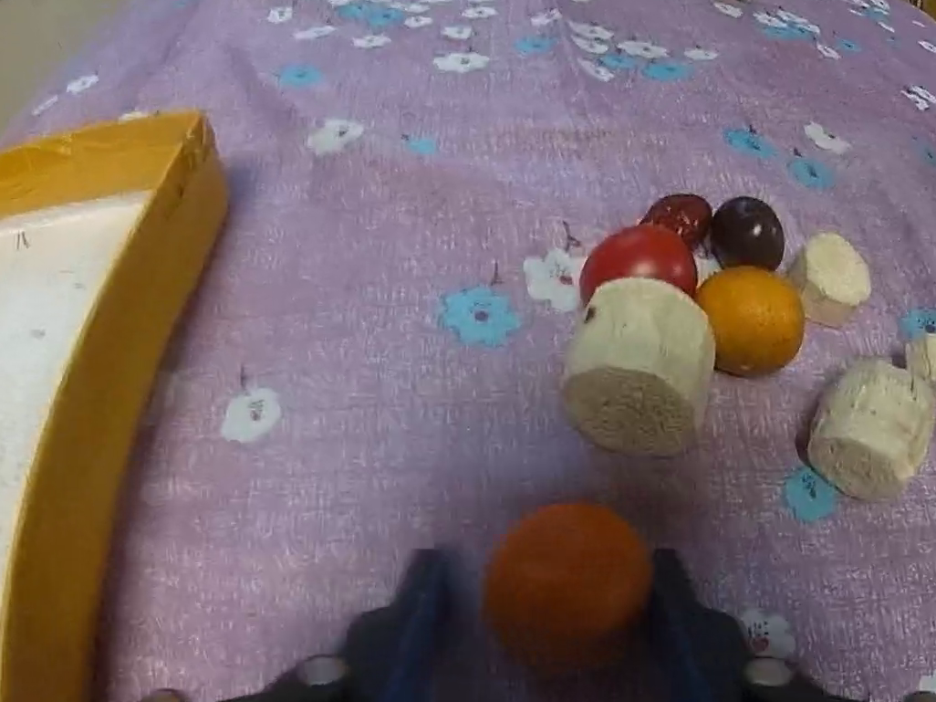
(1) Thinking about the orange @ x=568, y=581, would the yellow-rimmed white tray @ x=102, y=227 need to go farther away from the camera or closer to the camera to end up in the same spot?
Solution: closer
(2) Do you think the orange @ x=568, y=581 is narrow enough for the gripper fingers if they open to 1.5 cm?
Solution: nope
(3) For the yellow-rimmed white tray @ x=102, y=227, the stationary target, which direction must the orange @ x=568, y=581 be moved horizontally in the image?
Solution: left
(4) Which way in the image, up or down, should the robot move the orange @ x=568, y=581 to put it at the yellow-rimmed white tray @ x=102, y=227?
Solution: up
